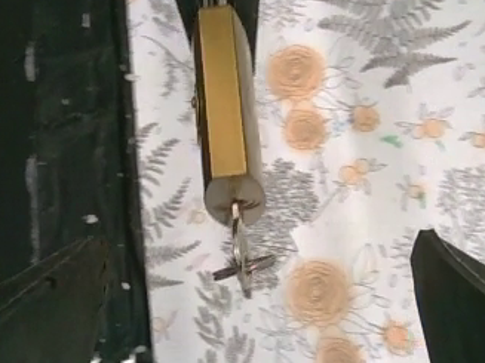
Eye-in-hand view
The longest measurement of the brass padlock at [227, 123] is around 5cm.
The brass padlock at [227, 123] is at a depth of 14cm.
